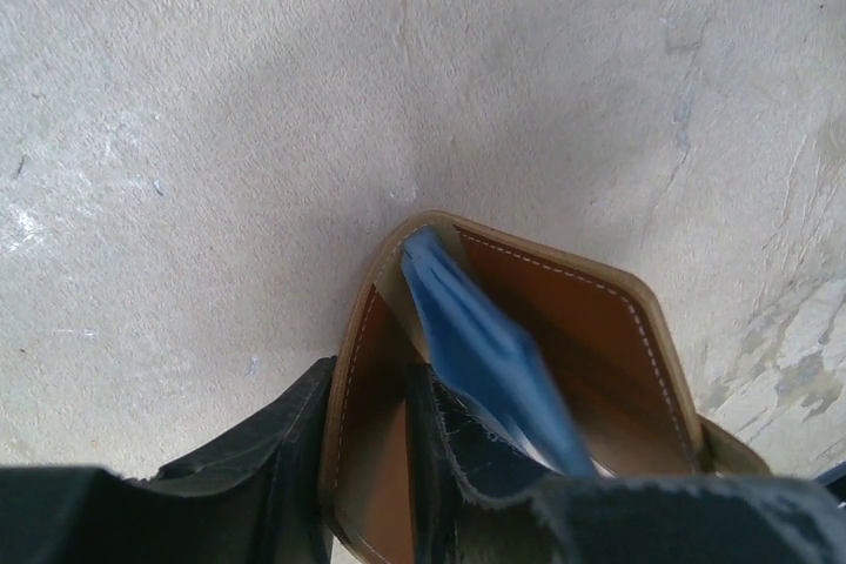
1. Relative to my gripper, is the brown card holder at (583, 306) on the left or the right?
Right.
